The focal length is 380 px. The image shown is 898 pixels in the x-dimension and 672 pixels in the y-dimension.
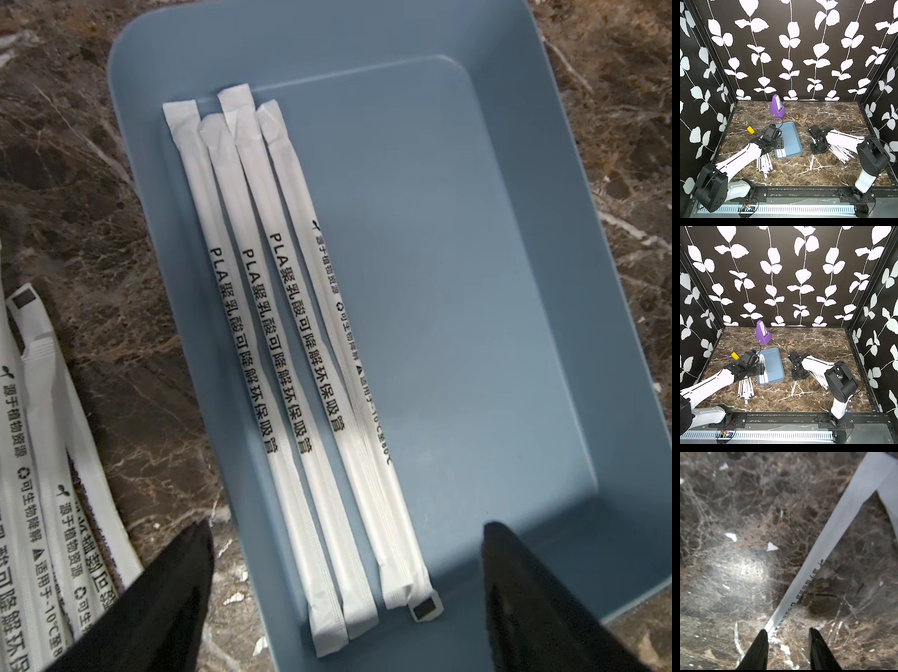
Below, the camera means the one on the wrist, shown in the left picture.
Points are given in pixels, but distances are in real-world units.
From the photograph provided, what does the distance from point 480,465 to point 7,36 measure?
293mm

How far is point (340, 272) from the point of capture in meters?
0.185

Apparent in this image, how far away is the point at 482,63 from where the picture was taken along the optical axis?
20.0 cm

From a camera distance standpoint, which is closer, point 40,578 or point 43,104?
point 40,578

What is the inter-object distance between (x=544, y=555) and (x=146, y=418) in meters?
0.201

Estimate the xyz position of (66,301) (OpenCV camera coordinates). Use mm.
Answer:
(-118, -14, 166)

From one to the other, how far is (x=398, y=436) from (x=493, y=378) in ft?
0.194

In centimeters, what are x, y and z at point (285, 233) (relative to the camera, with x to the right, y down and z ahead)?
(-2.4, -4.5, 17.5)

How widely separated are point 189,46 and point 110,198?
71mm

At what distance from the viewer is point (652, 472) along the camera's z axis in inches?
7.06

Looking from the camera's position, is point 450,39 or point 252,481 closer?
point 252,481

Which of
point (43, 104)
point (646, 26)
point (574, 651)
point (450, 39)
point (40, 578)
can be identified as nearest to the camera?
point (574, 651)

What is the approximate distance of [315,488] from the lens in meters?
0.171

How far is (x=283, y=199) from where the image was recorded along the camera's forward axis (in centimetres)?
17.8

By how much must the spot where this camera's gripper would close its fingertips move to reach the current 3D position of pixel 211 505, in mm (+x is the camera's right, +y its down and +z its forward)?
(-56, 23, 75)

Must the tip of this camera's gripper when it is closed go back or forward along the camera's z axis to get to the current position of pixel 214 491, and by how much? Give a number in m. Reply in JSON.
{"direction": "forward", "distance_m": 0.075}

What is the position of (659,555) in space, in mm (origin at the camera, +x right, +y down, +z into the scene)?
(146, 92, 171)

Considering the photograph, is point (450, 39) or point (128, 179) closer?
point (128, 179)

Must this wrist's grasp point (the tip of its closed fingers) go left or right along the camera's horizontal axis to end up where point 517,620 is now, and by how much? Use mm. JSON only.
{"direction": "right", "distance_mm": 37}

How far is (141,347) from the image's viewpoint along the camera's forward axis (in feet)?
0.559

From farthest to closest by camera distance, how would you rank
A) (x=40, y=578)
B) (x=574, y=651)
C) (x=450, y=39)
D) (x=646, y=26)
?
(x=646, y=26)
(x=450, y=39)
(x=40, y=578)
(x=574, y=651)

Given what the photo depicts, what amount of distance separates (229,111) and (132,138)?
0.052 m

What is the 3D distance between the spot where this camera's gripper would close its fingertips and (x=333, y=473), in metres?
0.079

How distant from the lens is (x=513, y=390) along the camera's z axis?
199mm

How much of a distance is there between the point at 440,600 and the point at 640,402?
0.417 ft

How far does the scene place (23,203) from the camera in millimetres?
165

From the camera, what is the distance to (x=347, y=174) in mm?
189
